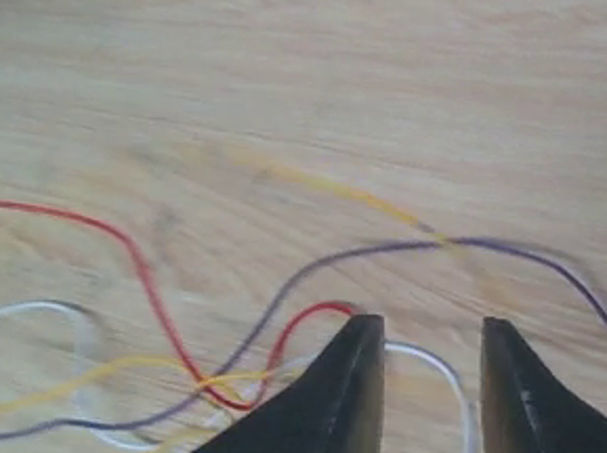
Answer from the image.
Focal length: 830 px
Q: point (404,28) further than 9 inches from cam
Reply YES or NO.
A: YES
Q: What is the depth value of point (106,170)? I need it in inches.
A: About 14 inches
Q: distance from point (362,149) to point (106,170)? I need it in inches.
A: About 5 inches
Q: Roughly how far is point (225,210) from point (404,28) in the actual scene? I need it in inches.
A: About 4 inches
